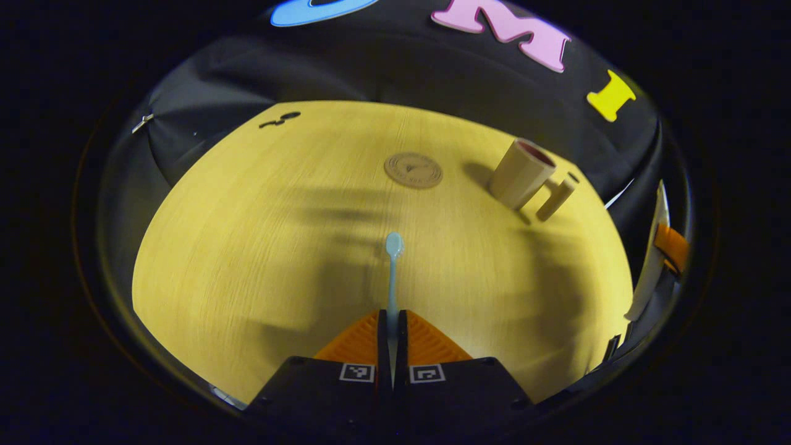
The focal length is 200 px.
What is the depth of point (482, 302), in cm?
17.7
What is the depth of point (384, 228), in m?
0.22
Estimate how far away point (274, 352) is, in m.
0.12
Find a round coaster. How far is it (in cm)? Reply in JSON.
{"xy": [413, 169], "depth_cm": 28.8}
